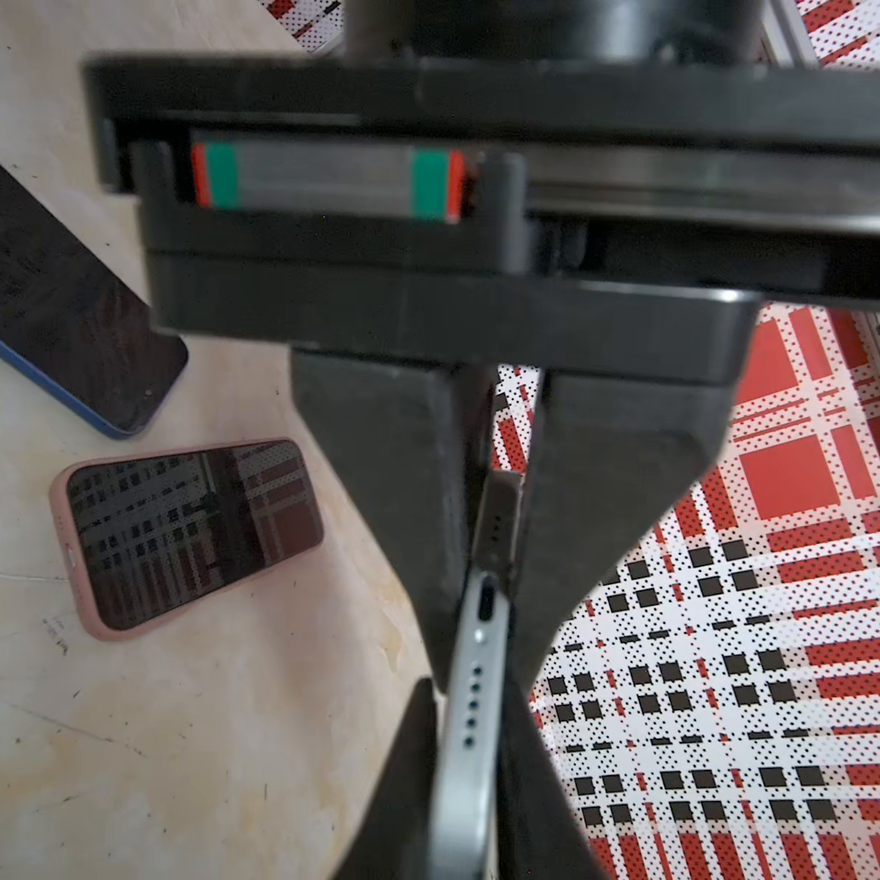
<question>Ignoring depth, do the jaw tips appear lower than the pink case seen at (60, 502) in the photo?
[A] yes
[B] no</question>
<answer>A</answer>
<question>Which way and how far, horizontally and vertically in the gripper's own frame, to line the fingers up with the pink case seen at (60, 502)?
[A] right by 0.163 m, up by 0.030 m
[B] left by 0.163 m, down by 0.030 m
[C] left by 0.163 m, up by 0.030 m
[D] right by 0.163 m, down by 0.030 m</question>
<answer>B</answer>
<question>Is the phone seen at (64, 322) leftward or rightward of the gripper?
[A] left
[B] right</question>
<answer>A</answer>
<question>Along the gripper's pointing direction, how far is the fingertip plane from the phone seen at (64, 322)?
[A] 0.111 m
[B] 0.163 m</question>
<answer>B</answer>
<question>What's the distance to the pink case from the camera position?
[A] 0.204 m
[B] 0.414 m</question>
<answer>A</answer>
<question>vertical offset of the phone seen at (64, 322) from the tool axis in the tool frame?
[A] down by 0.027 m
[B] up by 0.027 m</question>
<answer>B</answer>
